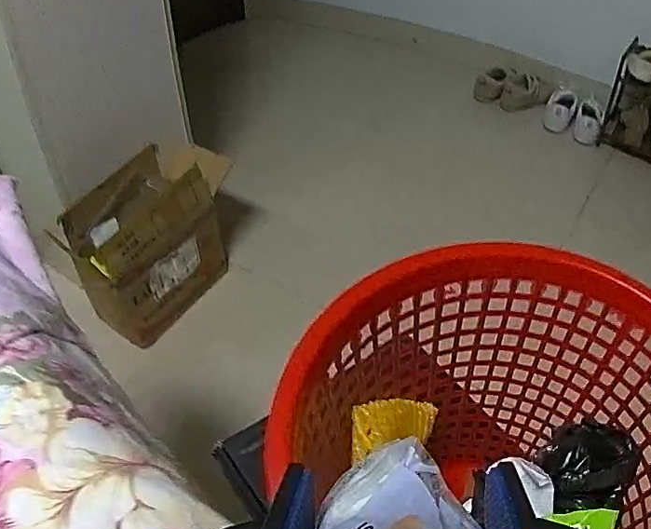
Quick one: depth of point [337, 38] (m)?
2.053 m.

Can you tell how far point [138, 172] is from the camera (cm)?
107.1 cm.

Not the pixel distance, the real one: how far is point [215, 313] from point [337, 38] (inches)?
53.0 in.

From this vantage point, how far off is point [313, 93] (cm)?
173.9 cm.

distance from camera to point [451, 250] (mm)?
263 mm.

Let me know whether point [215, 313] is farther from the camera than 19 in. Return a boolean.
True

